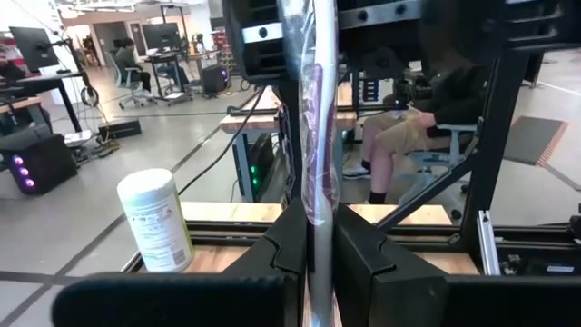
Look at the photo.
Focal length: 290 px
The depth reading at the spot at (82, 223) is 2.43 metres.
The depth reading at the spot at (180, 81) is 5.53 metres.
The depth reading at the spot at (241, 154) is 1.85 metres.
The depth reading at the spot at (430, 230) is 0.67 metres.
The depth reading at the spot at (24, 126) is 3.31 metres.
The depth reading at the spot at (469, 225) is 0.60 metres.
